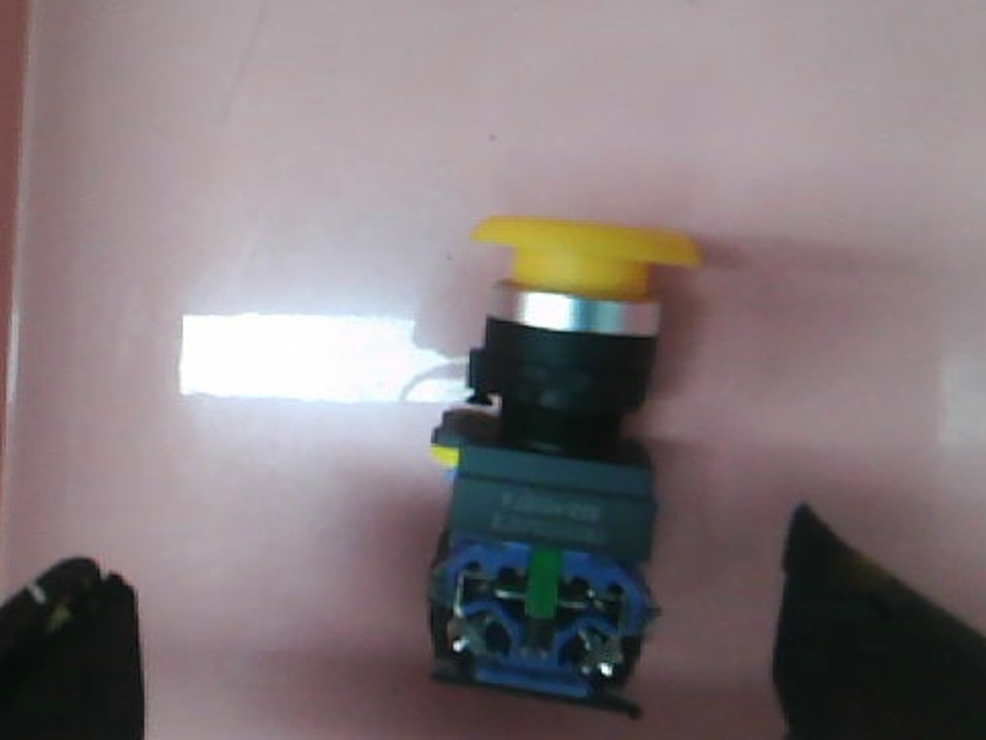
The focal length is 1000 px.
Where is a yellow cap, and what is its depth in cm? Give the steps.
Location: (592, 261)
Edge pixels: (582, 294), (590, 221)
Apparent span = √((590 − 582)² + (294 − 221)²) = 73 px
Actual span ≈ 1.2 cm
Distance = focal length × actual span / apparent span = 1000 × 1.2 / 73 = 16.4 cm
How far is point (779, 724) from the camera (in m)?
0.19
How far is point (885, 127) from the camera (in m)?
0.19
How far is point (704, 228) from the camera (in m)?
0.19
